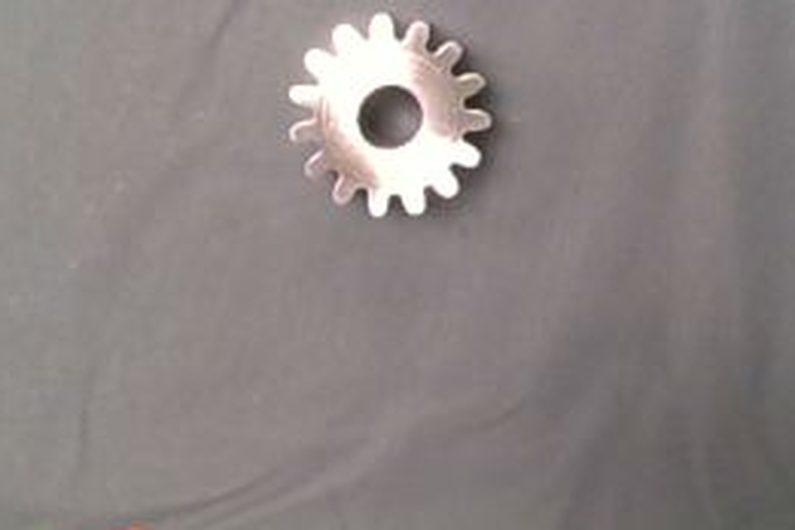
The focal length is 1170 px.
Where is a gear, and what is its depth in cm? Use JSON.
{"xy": [373, 68], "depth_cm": 29.6}
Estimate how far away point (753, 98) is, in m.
0.33
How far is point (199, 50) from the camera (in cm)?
31.9
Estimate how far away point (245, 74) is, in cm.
32.1
